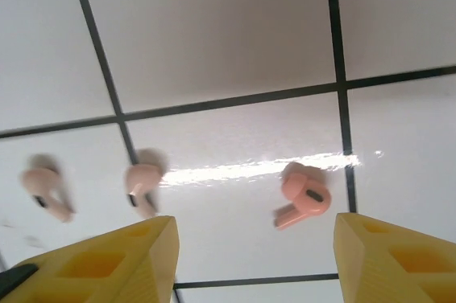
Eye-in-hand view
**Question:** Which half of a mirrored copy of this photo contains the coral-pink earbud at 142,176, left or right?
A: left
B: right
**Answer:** B

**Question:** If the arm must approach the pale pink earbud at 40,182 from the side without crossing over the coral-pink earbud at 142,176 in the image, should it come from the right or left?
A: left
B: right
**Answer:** A

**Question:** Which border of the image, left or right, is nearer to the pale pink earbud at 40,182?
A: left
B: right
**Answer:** A

